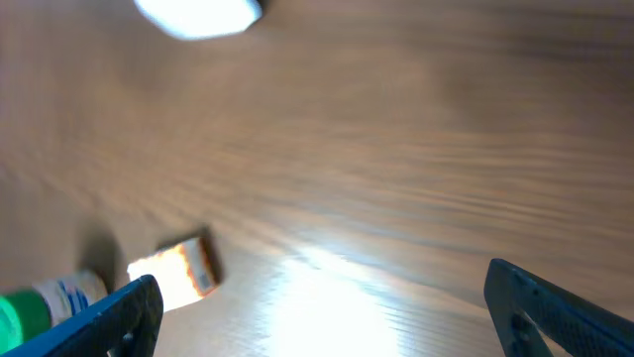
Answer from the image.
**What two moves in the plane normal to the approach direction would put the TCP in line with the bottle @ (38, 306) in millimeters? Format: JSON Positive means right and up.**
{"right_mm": -255, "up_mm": -159}

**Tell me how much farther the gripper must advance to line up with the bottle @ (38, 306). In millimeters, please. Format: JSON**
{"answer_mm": 143}

